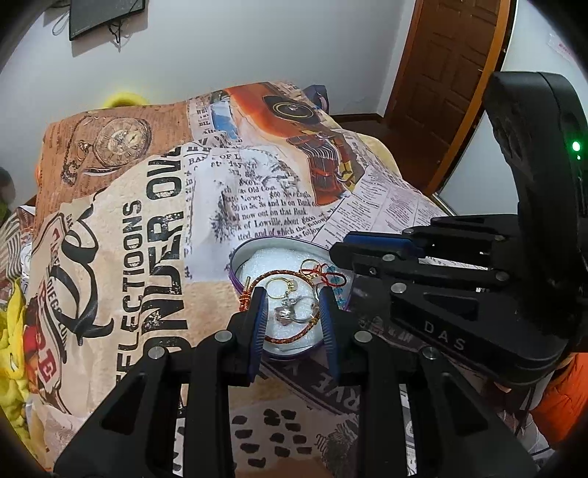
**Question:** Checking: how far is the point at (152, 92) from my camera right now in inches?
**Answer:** 32.2 inches.

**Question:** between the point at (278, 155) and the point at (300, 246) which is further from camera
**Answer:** The point at (278, 155).

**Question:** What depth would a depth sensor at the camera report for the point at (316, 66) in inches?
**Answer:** 47.8 inches.

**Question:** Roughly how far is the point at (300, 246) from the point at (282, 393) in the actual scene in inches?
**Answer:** 4.7 inches.

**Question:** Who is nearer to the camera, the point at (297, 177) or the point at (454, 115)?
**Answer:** The point at (297, 177).

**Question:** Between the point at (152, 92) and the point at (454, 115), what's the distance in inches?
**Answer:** 77.5 inches.

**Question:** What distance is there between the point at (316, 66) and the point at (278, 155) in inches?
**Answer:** 55.6 inches.

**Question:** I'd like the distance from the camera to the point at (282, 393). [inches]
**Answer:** 5.3 inches.

